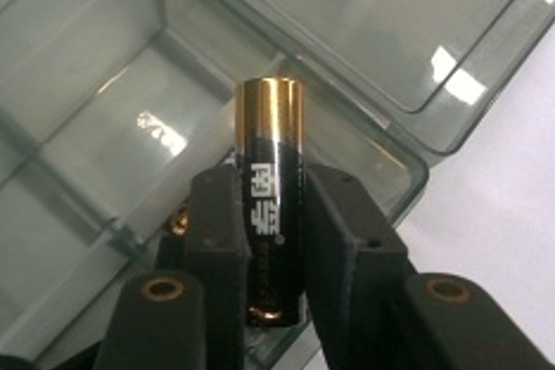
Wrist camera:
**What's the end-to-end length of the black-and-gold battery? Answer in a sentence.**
The physical length of the black-and-gold battery comes to roughly 4 centimetres.

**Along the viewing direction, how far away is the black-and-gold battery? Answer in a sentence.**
Relative to the camera, the black-and-gold battery sits at a depth of 9 centimetres.

